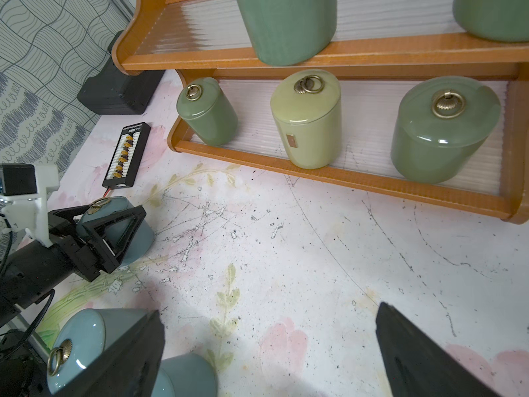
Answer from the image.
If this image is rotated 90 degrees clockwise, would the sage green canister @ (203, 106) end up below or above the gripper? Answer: above
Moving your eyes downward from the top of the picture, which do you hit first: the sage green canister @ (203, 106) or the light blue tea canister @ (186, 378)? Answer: the sage green canister
